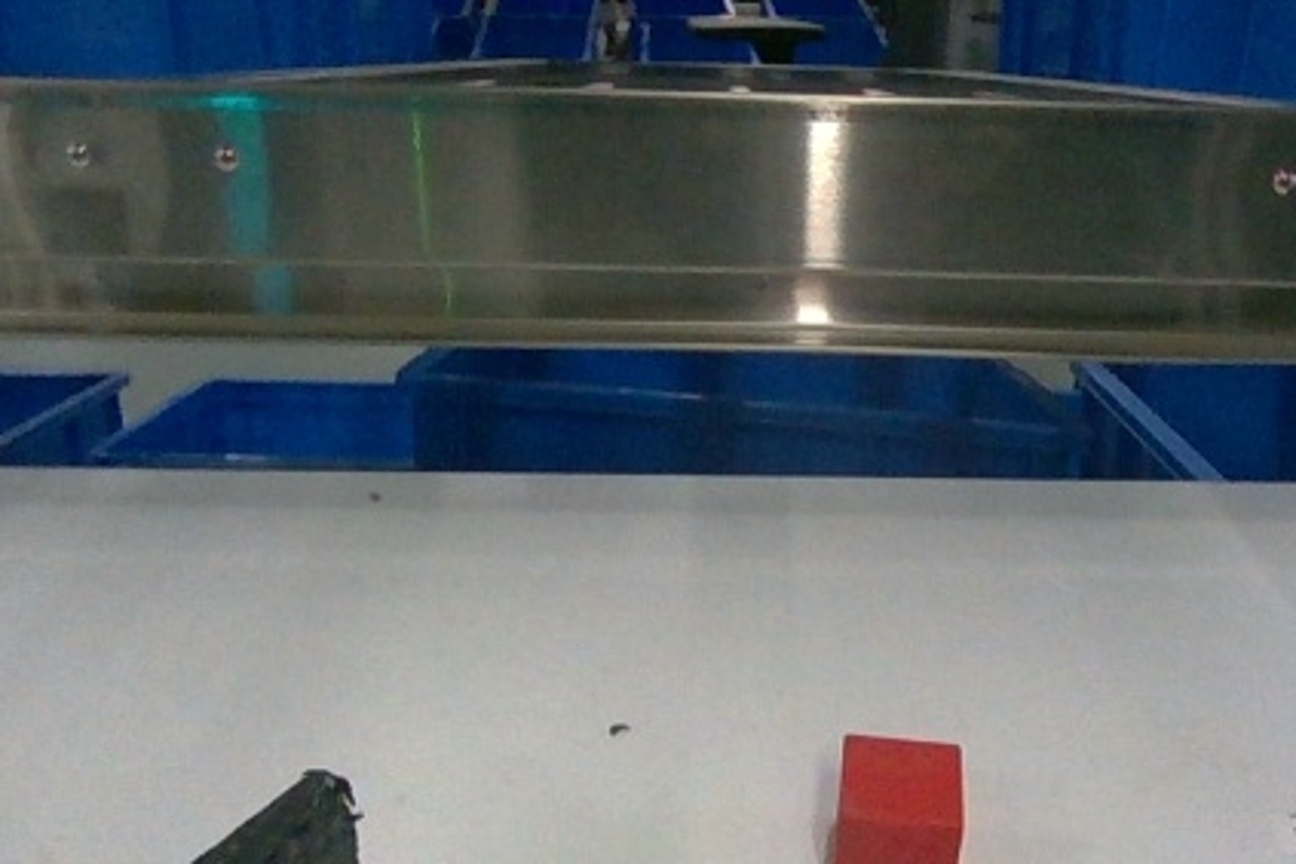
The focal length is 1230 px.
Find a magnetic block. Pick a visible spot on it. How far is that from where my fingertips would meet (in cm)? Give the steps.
Where the fingertips would meet: at (865, 825), depth ≈ 10.1 cm
Magnetic block: at (899, 819), depth ≈ 32.9 cm
Ahead = object depth − fingertip depth = 32.9 − 10.1 = 22.8 cm
Right of the fingertips ≈ 2.9 cm
Down from the fingertips ≈ 5.0 cm
Total distance = √(ahead² + right² + down²) = √(22.8² + 2.9² + 5.0²) = 23.5 cm
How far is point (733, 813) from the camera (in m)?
0.380
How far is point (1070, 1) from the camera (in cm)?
101.5
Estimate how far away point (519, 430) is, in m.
0.839
